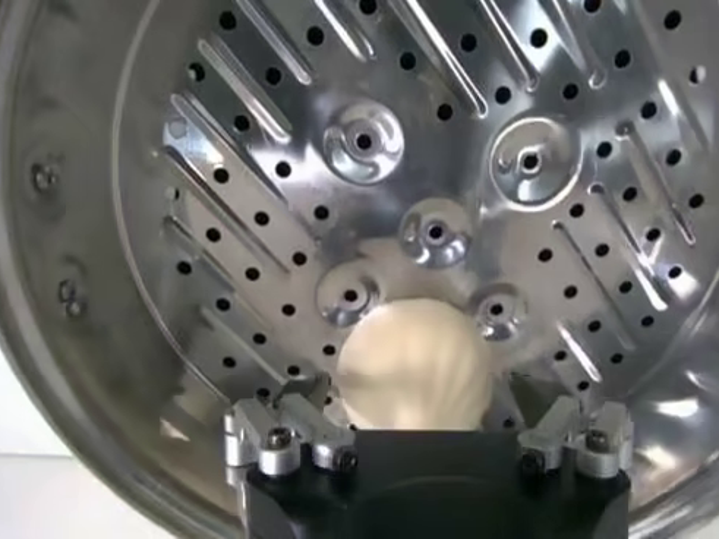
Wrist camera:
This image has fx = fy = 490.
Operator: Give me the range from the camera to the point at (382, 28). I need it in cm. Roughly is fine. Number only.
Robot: 19
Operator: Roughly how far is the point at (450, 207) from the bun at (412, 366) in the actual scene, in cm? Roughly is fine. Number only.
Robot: 8
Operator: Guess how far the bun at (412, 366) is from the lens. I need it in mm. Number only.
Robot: 234
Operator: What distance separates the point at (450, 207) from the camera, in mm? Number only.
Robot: 216
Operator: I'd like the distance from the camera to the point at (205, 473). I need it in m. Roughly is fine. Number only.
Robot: 0.21
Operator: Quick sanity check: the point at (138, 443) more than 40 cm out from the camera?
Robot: No.
